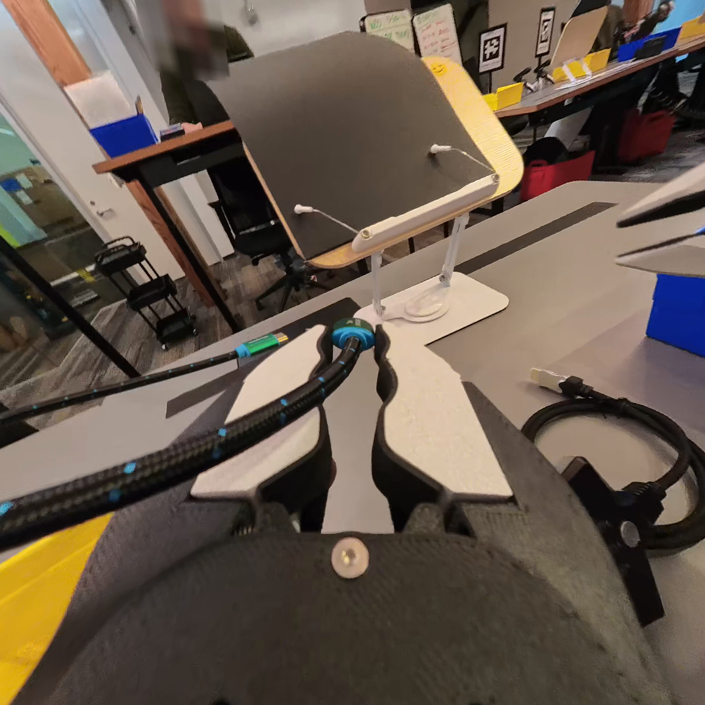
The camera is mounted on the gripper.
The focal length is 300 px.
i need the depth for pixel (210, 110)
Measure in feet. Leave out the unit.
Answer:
4.6
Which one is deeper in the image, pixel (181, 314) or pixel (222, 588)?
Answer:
pixel (181, 314)
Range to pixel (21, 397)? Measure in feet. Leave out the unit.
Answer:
7.6
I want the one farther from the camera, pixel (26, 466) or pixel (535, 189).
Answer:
pixel (535, 189)
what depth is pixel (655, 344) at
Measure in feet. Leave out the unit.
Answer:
1.1
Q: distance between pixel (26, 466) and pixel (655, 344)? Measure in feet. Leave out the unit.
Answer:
3.0
